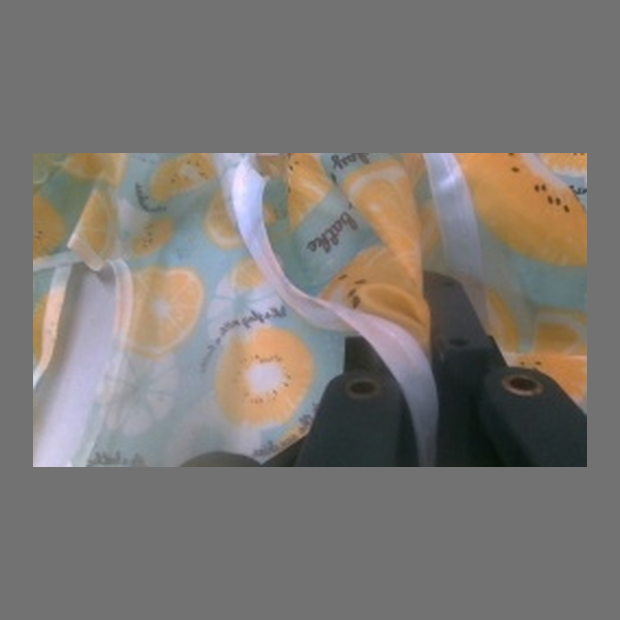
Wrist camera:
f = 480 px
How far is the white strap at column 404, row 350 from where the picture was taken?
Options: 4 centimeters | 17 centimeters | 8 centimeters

8 centimeters

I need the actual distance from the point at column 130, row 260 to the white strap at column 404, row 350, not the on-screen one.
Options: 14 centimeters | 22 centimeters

22 centimeters

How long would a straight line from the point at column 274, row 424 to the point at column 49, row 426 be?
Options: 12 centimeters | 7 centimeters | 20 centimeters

12 centimeters

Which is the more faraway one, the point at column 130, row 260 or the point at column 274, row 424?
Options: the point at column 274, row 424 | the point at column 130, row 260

the point at column 130, row 260

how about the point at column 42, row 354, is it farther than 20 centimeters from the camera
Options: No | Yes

Yes

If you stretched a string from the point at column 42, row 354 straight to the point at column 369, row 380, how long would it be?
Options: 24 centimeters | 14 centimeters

24 centimeters

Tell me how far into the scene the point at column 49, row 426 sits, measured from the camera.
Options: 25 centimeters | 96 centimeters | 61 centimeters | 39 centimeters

25 centimeters

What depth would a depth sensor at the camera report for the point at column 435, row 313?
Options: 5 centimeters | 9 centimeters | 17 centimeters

9 centimeters

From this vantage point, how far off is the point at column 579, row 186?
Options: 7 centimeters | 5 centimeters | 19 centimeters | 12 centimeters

19 centimeters

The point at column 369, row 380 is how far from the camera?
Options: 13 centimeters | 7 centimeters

7 centimeters

